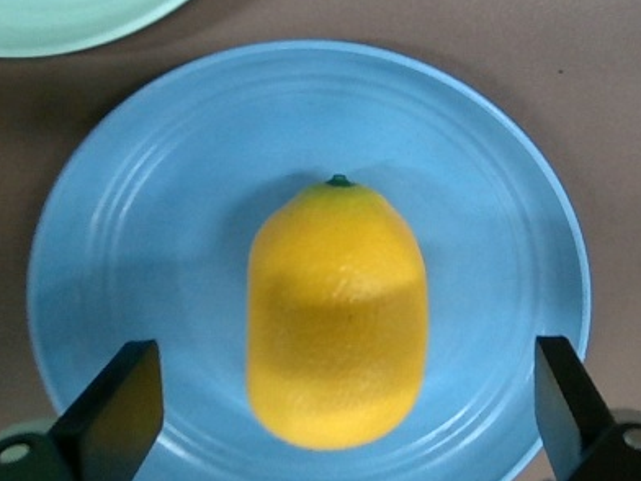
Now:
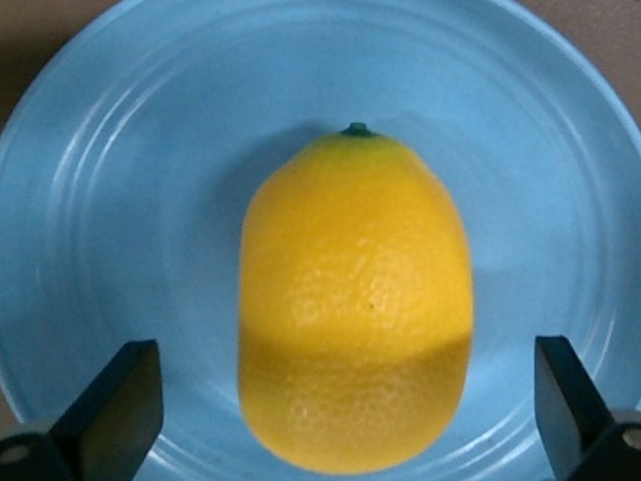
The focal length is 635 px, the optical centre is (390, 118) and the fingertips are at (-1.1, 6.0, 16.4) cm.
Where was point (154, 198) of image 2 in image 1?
[174, 231]
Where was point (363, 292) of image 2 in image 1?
[344, 306]
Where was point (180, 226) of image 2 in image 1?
[195, 254]
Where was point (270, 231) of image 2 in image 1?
[272, 260]
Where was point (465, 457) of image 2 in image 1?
[428, 443]
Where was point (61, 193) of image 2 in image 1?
[97, 230]
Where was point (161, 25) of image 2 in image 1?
[181, 97]
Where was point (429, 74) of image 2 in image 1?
[396, 132]
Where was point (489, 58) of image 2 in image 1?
[444, 120]
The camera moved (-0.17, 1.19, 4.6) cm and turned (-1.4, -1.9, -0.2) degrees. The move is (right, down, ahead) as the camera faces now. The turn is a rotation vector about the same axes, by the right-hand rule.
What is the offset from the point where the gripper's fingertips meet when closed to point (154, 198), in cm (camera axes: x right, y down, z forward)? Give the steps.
In image 1: (174, 231)
Lens distortion: small
Without the rotation = (174, 231) rotated by (1.4, 1.9, 0.2) degrees = (198, 213)
Shift in x = 198 - 154 = 44 px
Pixels from centre = 198 - 390 = -192 px
Depth = (focal length · move right - pixels from centre · move ahead) / shift = (635 · (-0.17) - (-192) · 4.6) / 44 = (-107.95 - (-883.2)) / 44 = 775.25 / 44 = 17.6 cm
Right of the camera = (x - centre x) · depth / focal length = (154 - 390) · 17.6 / 635 = -6.5 cm
Down from the camera = (y - centre y) · depth / focal length = (198 - 118) · 17.6 / 635 = 2.2 cm
Offset = (right, down, depth) - fingertips = (-6.5, 2.2, 17.6) - (-1.1, 6.0, 16.4) = (-5.4, -3.8, 1.2) cm
Is that point where the fingertips would close? no
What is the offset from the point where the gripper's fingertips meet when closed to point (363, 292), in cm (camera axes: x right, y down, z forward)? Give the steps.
In image 1: (344, 306)
Lens distortion: small
Without the rotation = (344, 306) rotated by (1.4, 1.9, 0.2) degrees = (365, 289)
Shift in y = 289 - 292 = -3 px, too small to triangulate
Depth ≈ 13.7 cm
Right of the camera = (x - centre x) · depth / focal length = (363 - 390) · 13.7 / 635 = -0.6 cm
Down from the camera = (y - centre y) · depth / focal length = (292 - 118) · 13.7 / 635 = 3.8 cm
Offset = (right, down, depth) - fingertips = (-0.6, 3.8, 13.7) - (-1.1, 6.0, 16.4) = (0.5, -2.2, -2.7) cm
Is that point where the fingertips would close? no
